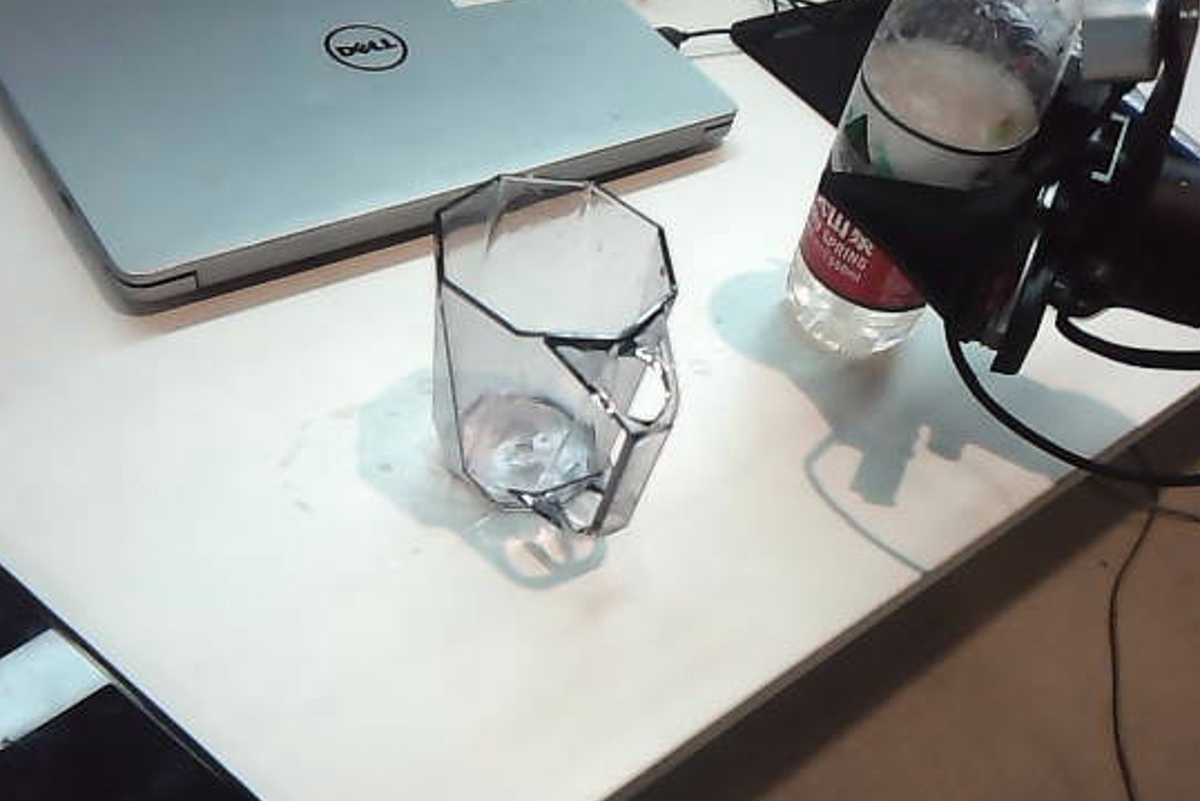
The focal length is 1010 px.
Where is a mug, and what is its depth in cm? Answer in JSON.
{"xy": [549, 349], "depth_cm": 30.3}
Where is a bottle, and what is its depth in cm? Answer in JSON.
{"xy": [942, 83], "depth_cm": 36.2}
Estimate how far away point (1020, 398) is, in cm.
48.4
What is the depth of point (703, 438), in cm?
42.9
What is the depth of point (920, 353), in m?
0.490
